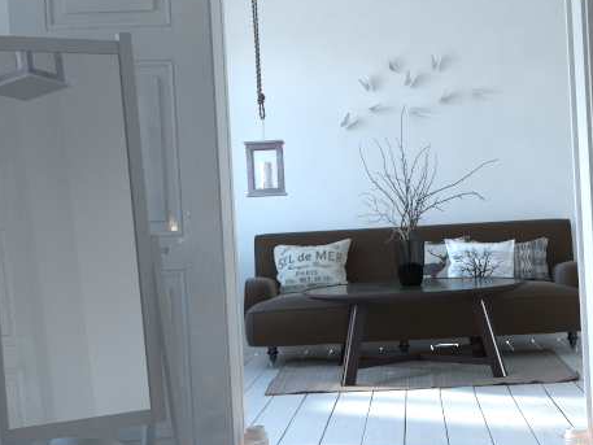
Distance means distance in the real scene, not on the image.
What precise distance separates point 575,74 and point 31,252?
2059mm

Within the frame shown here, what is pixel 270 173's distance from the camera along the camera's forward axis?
668 centimetres

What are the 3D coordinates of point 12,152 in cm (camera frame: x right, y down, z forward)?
(-78, -19, 322)

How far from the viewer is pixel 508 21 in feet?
25.9

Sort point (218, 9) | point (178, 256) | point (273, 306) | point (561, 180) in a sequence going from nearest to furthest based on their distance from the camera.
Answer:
1. point (178, 256)
2. point (218, 9)
3. point (273, 306)
4. point (561, 180)

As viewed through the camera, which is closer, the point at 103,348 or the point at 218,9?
the point at 103,348

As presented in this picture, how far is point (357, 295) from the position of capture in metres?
6.13

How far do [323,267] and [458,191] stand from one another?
1147 millimetres

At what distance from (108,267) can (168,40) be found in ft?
3.26

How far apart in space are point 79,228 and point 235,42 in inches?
195

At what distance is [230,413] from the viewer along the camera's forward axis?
160 inches

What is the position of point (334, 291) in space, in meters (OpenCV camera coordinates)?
(0.22, 0.39, 6.57)

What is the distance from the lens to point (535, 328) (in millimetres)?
6914

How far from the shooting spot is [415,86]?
7948mm

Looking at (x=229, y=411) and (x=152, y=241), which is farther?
(x=229, y=411)

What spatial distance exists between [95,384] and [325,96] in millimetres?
4995

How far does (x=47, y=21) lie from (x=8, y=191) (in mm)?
947

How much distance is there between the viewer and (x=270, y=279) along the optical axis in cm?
758

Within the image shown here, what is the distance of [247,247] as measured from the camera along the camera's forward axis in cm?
807

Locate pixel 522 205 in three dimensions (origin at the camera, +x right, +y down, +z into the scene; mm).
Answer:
(1563, -117, 7885)

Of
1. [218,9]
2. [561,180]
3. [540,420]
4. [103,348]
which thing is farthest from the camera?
[561,180]

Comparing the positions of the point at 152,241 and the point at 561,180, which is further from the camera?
the point at 561,180

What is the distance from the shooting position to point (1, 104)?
323cm
